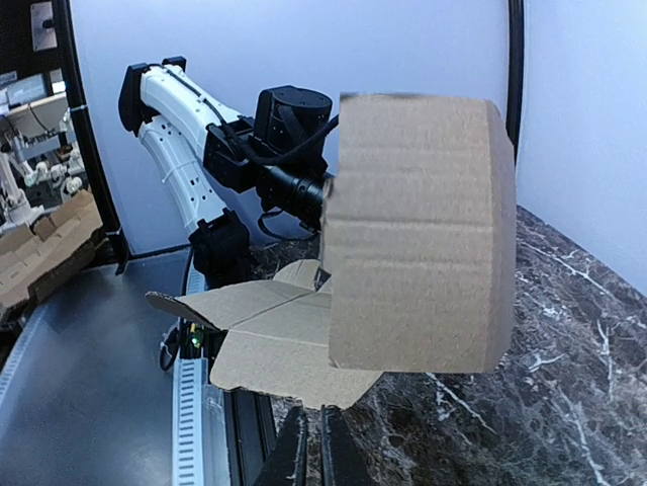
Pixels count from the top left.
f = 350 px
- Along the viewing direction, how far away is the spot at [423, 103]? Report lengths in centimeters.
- about 9.4 cm
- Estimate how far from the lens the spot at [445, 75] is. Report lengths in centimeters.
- about 70.9 cm
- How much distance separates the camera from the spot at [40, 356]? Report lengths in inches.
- about 18.3 in
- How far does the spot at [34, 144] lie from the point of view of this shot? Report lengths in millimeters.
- about 606 mm
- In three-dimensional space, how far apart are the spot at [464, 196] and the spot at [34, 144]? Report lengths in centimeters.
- about 89.3 cm
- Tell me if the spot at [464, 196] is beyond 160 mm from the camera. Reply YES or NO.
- NO
